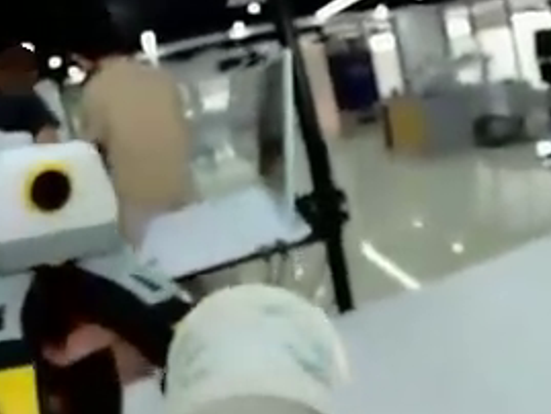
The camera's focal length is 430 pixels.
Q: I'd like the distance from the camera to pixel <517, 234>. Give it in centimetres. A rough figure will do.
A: 278 centimetres
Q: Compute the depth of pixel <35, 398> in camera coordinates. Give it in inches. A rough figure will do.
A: 6 inches
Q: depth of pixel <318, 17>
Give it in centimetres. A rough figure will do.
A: 540 centimetres
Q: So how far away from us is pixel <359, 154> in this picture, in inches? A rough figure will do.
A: 229 inches
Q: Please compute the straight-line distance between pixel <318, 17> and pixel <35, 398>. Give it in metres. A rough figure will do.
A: 5.92 metres
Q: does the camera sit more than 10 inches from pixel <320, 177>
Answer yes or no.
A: yes
